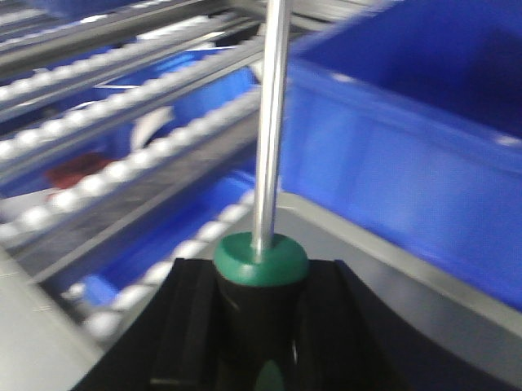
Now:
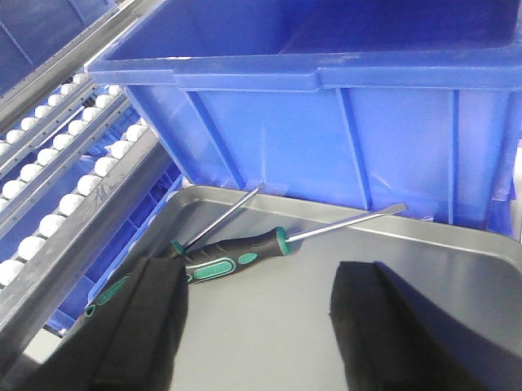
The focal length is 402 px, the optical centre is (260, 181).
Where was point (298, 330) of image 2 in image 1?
hidden
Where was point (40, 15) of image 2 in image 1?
out of view
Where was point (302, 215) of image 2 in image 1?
[372, 247]
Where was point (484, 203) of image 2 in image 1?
out of view
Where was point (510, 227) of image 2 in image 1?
out of view
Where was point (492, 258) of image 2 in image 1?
out of view
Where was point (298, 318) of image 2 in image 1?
hidden
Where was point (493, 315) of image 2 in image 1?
out of view
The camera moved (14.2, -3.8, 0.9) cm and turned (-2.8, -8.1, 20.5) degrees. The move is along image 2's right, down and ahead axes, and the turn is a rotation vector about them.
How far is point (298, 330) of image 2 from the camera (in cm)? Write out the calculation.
In image 1: hidden, so can't triangulate
Depth ≈ 31.4 cm
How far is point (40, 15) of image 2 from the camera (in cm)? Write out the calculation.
In image 1: out of view, so can't triangulate
Depth ≈ 86.8 cm
